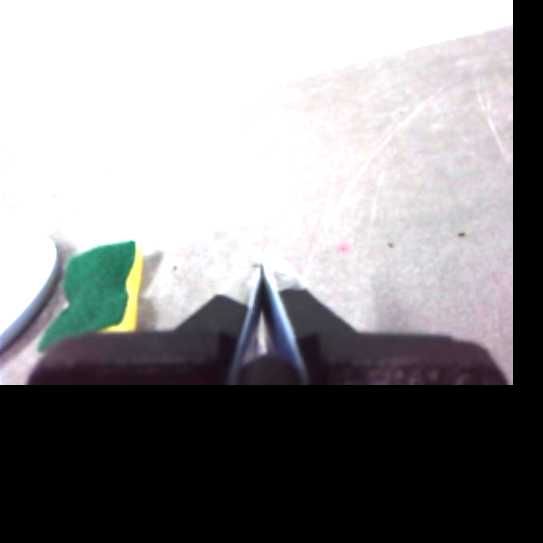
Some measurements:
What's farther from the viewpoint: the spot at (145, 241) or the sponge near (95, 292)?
the spot at (145, 241)
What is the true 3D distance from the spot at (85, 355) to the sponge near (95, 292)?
271 mm
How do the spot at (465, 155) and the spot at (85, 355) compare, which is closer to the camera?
the spot at (85, 355)
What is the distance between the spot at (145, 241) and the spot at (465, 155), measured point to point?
344 mm
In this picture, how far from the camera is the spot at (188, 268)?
337 mm
